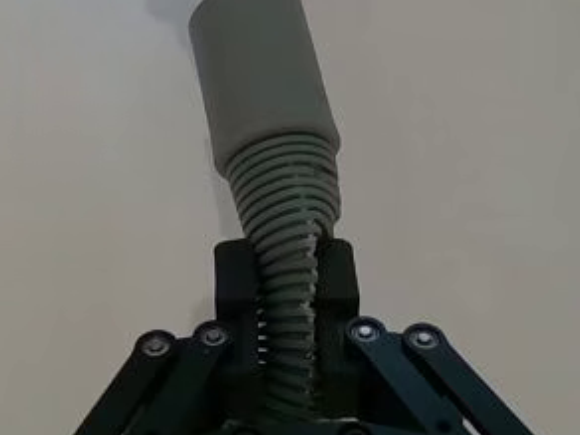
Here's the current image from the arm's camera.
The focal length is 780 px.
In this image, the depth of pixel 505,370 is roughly 26.5 centimeters.
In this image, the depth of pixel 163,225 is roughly 26.6 centimeters.
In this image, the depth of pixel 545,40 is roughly 37.3 centimeters.
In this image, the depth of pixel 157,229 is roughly 26.5 centimeters.
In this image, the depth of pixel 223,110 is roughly 18.3 centimeters.
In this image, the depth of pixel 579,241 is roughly 30.2 centimeters.
